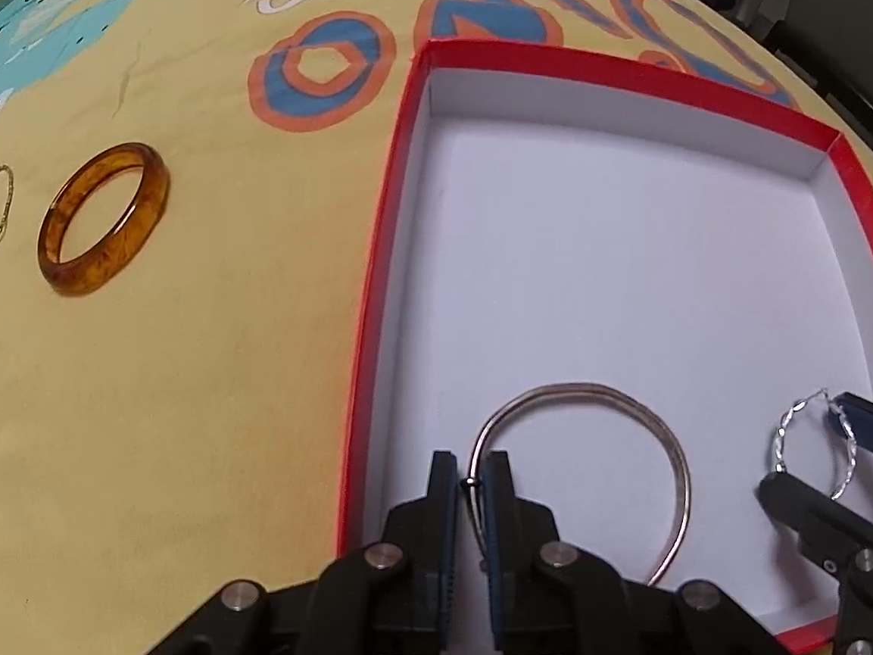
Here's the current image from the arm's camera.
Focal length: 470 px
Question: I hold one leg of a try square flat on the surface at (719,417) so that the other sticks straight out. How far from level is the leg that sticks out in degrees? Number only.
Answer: 89

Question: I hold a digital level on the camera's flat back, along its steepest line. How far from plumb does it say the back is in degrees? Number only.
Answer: 62

